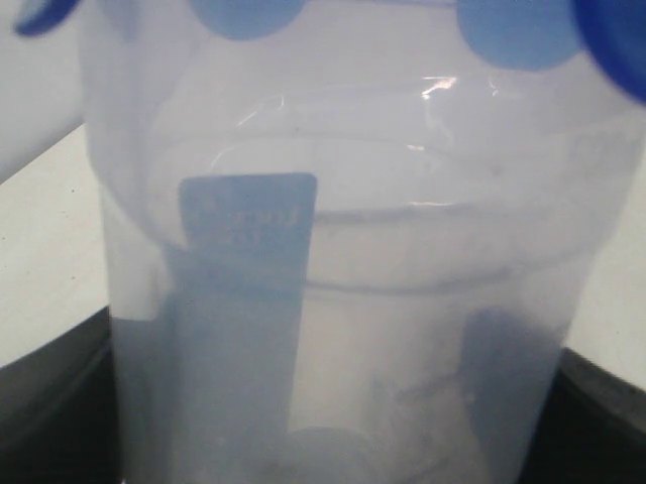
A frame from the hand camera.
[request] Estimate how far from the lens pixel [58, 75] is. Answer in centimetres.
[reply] About 53.2 centimetres.
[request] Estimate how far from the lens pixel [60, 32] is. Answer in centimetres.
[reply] About 53.8 centimetres.
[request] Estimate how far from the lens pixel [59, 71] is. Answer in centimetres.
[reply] About 53.3 centimetres.
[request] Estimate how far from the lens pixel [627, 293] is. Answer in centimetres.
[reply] About 21.0 centimetres.
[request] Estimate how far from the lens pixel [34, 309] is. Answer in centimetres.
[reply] About 28.3 centimetres.
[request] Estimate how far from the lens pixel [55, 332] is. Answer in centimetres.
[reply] About 26.2 centimetres.
